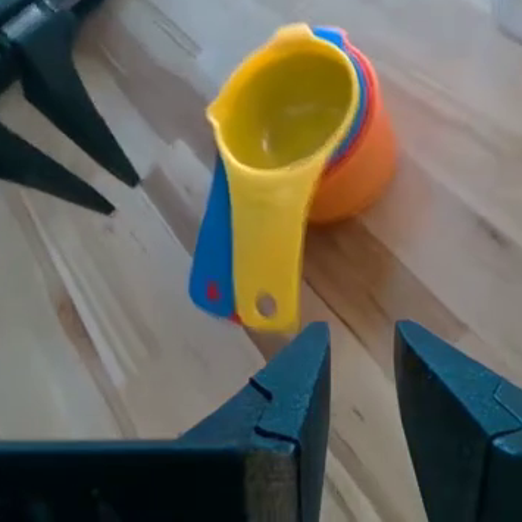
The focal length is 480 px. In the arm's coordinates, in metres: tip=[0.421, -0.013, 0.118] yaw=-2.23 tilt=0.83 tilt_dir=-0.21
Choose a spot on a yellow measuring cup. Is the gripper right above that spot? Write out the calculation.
Yellow measuring cup: at (281, 109)
Spot straight below the gripper: (465, 390)
Offset right in the picture ≈ -0.070 m
Offset up in the picture ≈ 0.141 m
Picture right, in the arm's axes = (cos(yaw), sin(yaw)) = (cos(-2.23), sin(-2.23)) = (-0.612, -0.790)
Picture up, in the arm's axes = (-sin(yaw), cos(yaw)) = (0.790, -0.612)
Move = offset right · picture right + offset up · picture up = -0.070 · (-0.612, -0.790) + 0.141 · (0.790, -0.612) = (0.154, -0.031) m
New position = tip + move = (0.421, -0.013) + (0.154, -0.031) = (0.575, -0.044) m
Distance to move = √(0.154² + (-0.031)²) = 0.157 m
Lined up (within 0.02 m)? 0.157 ≥ 0.02, so no
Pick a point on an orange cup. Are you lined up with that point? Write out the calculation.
Orange cup: at (353, 181)
Spot straight below the gripper: (465, 390)
Offset right in the picture ≈ -0.036 m
Offset up in the picture ≈ 0.096 m
Picture right, in the arm's axes = (cos(yaw), sin(yaw)) = (cos(-2.23), sin(-2.23)) = (-0.612, -0.790)
Picture up, in the arm's axes = (-sin(yaw), cos(yaw)) = (0.790, -0.612)
Move = offset right · picture right + offset up · picture up = -0.036 · (-0.612, -0.790) + 0.096 · (0.790, -0.612) = (0.098, -0.030) m
New position = tip + move = (0.421, -0.013) + (0.098, -0.030) = (0.519, -0.043) m
Distance to move = √(0.098² + (-0.030)²) = 0.102 m
Lined up (within 0.02 m)? 0.102 ≥ 0.02, so no
